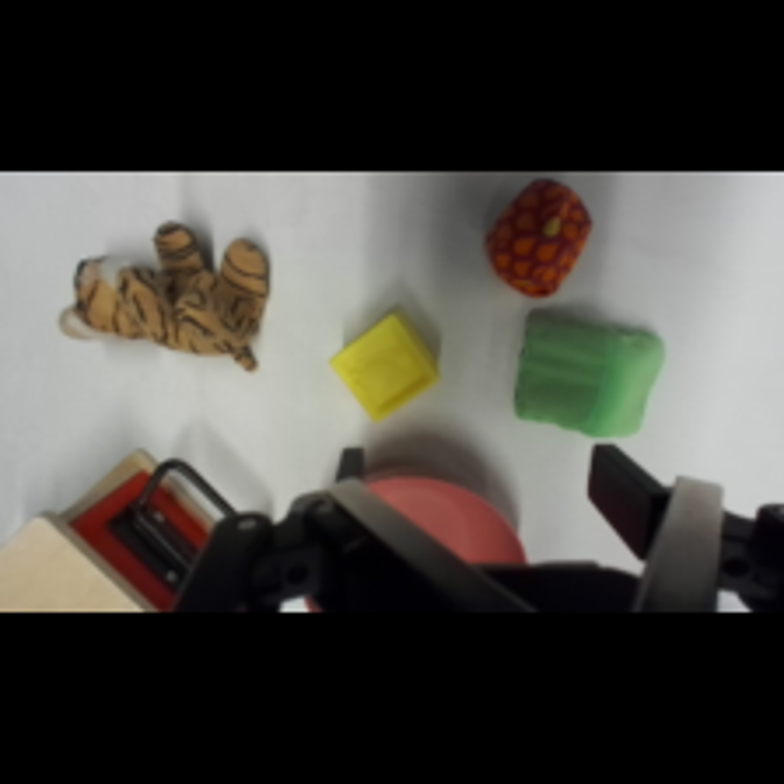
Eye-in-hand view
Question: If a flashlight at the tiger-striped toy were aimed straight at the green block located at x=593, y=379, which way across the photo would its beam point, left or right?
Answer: right

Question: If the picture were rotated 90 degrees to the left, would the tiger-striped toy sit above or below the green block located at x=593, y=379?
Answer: below

